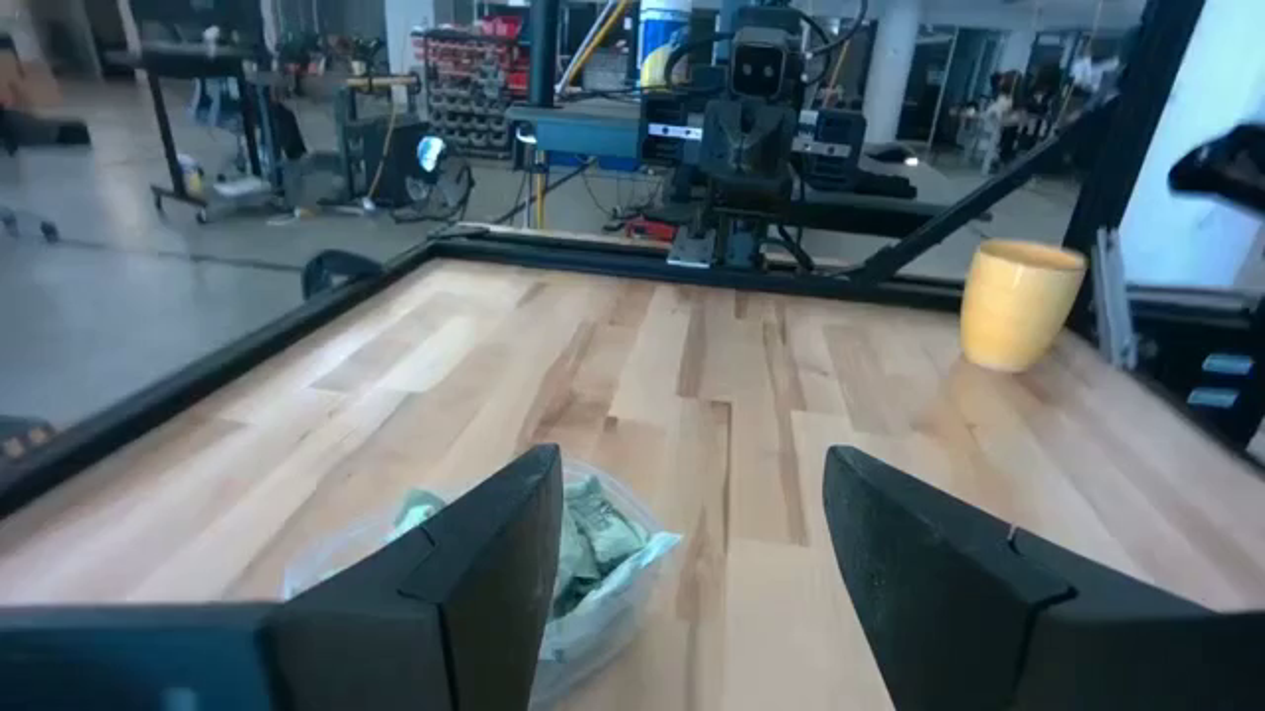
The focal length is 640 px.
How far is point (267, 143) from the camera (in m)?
3.196
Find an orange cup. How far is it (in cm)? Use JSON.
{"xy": [1024, 277], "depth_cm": 55.1}
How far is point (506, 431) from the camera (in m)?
0.445
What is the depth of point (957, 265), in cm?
76.5
